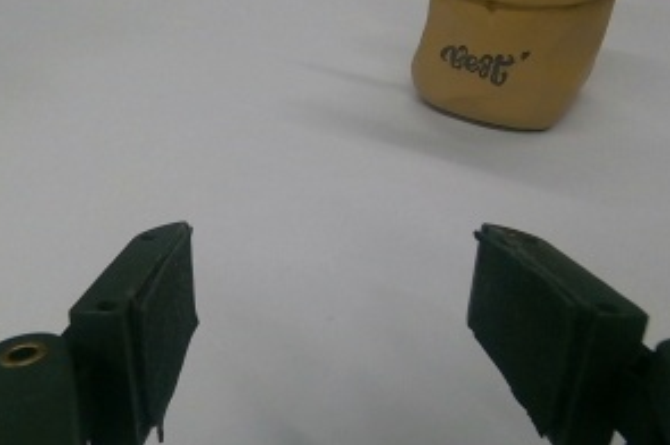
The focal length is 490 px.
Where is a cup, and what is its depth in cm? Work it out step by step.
Location: (509, 48)
Endpoints: (428, 18), (593, 60)
Span in pixels = sqrt((593 - 428)^2 + (60 - 18)^2) = 170 px
True span: about 7.3 cm
Distance from the camera = focal length * true span / span in pixels = 490 * 7.3 / 170 = 21.0 cm
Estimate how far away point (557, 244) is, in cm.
18.5
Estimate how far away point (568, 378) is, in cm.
7.5
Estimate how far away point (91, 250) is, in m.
0.216
